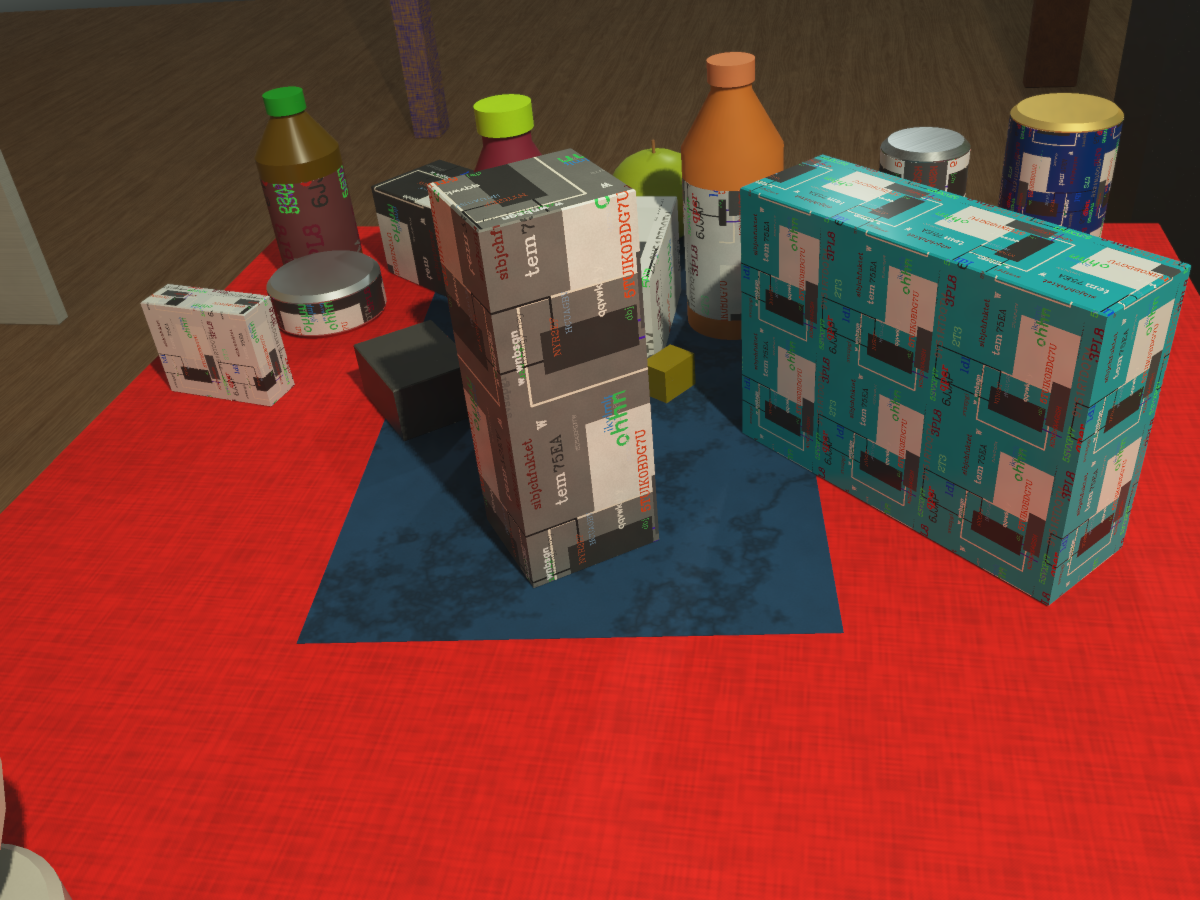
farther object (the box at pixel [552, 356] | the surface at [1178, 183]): surface at [1178, 183]
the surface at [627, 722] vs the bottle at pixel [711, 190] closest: surface at [627, 722]
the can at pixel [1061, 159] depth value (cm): 74.8
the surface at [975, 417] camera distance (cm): 50.8
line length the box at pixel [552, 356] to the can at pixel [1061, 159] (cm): 44.9
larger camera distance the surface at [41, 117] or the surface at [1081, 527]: surface at [41, 117]
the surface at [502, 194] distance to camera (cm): 48.1
